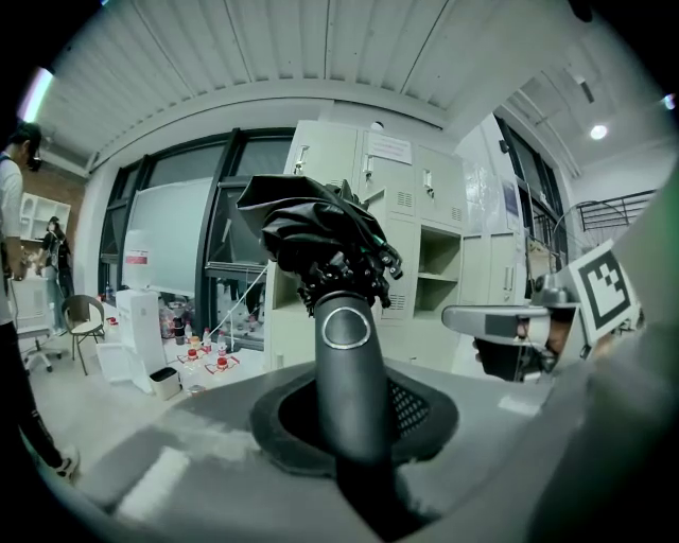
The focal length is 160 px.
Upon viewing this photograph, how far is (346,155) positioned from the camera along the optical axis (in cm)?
59.6

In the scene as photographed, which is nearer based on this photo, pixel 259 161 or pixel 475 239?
pixel 475 239

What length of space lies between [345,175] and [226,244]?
132.0cm

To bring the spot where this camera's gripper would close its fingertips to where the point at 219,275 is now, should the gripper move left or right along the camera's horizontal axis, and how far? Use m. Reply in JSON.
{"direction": "left", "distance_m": 1.098}

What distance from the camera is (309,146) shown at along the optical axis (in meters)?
0.58

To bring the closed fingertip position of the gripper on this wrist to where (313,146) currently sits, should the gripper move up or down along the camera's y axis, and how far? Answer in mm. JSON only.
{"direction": "up", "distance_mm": 604}

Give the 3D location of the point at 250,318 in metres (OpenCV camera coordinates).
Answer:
(-0.950, 0.474, 1.508)

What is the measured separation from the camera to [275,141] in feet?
4.34

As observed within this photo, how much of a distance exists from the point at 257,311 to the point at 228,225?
0.90 meters

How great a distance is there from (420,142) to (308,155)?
56.5 cm

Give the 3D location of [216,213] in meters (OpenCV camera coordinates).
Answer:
(-1.122, -0.537, 1.175)

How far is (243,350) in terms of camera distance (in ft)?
3.88

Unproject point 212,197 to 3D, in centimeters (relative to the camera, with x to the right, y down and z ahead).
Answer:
(-114.4, -67.1, 111.3)

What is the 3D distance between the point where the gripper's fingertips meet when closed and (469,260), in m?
0.78

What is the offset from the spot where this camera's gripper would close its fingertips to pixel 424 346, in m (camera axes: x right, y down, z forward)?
(0.360, 0.272, 0.521)

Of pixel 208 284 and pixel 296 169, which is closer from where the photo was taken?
pixel 296 169

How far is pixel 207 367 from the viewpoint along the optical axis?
0.74 metres

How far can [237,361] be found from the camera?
3.028 ft

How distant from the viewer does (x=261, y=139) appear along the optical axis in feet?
4.29

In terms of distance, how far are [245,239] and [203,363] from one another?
1.07m

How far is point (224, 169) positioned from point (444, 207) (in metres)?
1.79

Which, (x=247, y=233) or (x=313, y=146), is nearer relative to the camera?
(x=313, y=146)

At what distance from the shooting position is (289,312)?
0.58 m

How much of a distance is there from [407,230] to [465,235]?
31.6 centimetres

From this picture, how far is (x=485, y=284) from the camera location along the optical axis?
1.792 feet
